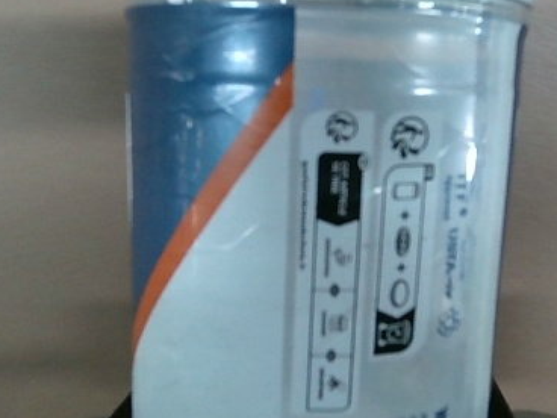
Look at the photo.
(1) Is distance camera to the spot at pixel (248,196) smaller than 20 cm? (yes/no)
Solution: yes
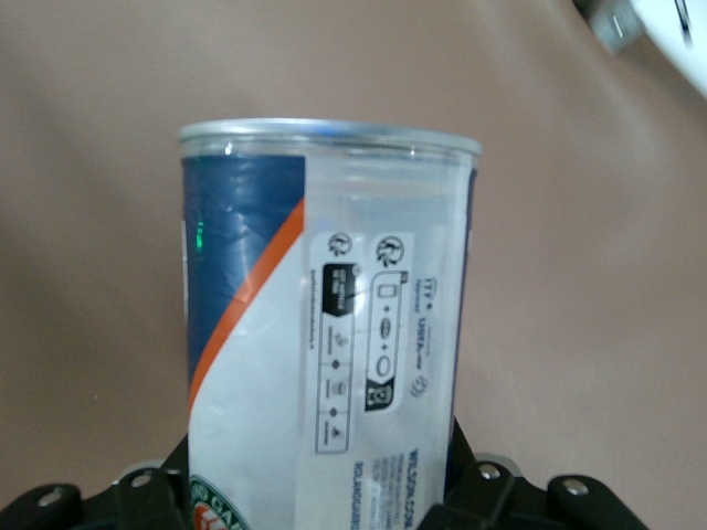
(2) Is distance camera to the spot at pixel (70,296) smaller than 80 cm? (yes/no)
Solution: yes
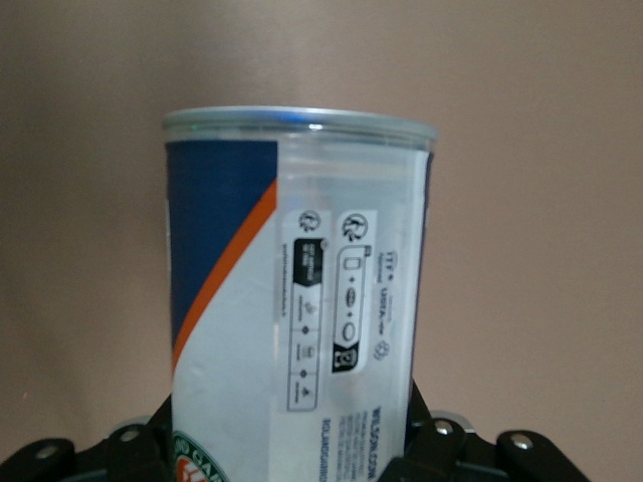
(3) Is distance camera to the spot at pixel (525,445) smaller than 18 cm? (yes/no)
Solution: yes
